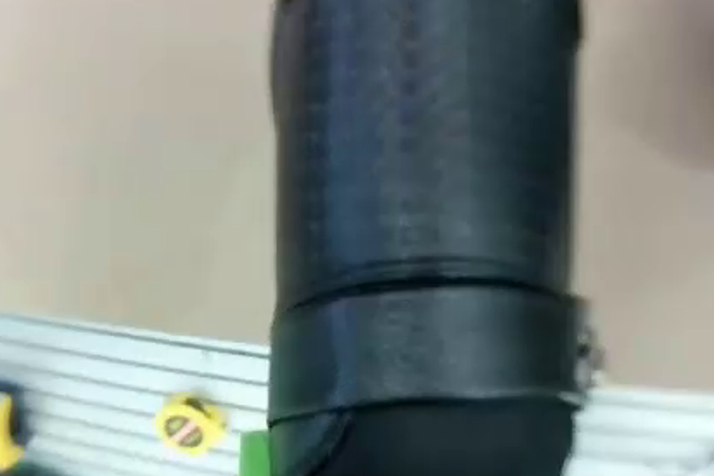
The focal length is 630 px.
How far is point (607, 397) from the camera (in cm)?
47.1
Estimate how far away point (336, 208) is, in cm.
10.8
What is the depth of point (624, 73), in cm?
24.3
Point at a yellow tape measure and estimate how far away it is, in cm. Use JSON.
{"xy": [191, 423], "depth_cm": 56.8}
